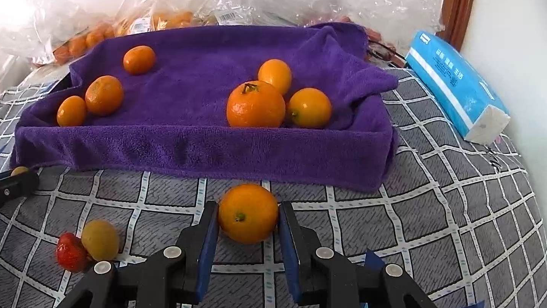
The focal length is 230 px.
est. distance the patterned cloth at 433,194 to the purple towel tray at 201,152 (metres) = 0.166
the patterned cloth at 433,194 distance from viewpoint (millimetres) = 126
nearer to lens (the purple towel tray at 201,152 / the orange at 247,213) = orange
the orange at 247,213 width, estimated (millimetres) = 29
